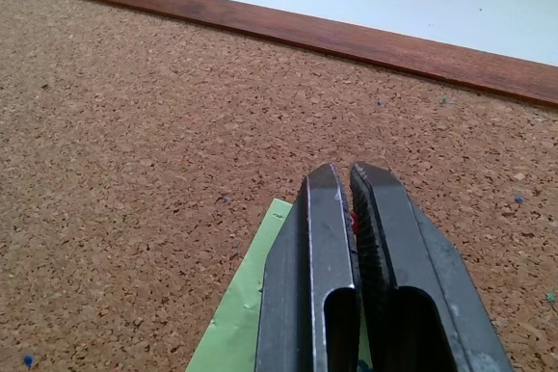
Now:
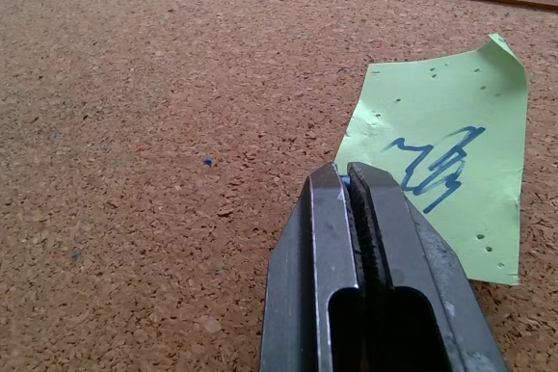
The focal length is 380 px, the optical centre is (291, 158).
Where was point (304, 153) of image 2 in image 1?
[144, 347]
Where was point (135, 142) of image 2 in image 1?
out of view
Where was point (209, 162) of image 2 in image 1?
[26, 359]
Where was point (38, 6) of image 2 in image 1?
out of view
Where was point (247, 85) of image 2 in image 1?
[102, 220]
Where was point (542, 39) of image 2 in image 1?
[478, 149]
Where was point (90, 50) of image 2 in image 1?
out of view
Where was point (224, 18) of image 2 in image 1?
[101, 102]
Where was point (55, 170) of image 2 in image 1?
out of view
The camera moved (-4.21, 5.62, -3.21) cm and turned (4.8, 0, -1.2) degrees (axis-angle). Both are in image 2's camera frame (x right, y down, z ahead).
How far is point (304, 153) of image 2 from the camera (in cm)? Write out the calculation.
Same point in image 1: (144, 347)
Lens distortion: small
Corrected for the turn = (144, 347) rotated by (-4.8, 0, 1.2) degrees = (133, 385)
Parallax in y = 385 - 153 = 232 px
Pixels from centre = 385 - 158 = 227 px
Depth = (focal length * move down - pixels from centre * move ahead) / parallax = (380 * 5.62 - 227 * (-3.21)) / 232 = (2135.6 - (-728.67)) / 232 = 2864.27 / 232 = 12.3 cm
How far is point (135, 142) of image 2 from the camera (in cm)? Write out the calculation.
Same point in image 1: out of view, so can't triangulate
Depth: about 13.1 cm
